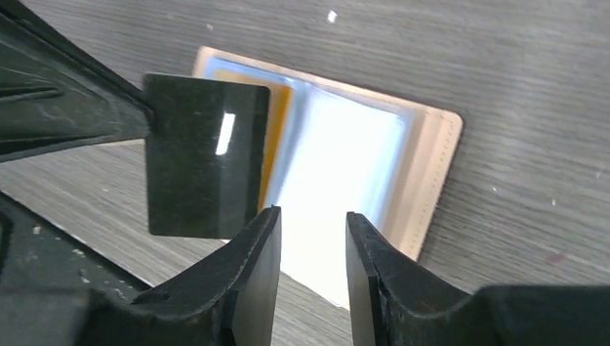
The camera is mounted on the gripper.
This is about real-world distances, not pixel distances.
Question: How far does the point at (x=262, y=305) sit from the point at (x=45, y=223)?
Answer: roughly 31.1 centimeters

Question: Distance from the point at (x=394, y=39) to the point at (x=138, y=197)?
Answer: roughly 19.7 centimeters

Question: How far is the point at (x=386, y=64) located from the point at (x=341, y=169)?
Answer: roughly 5.5 centimeters

Question: depth from camera for the point at (x=45, y=223)
Answer: roughly 34.7 centimeters

Question: Need to know the nearer one: the point at (x=146, y=145) or the point at (x=262, y=305).
Answer: the point at (x=262, y=305)

Question: From the camera, how far is the point at (x=394, y=39)?
Answer: roughly 19.8 centimeters

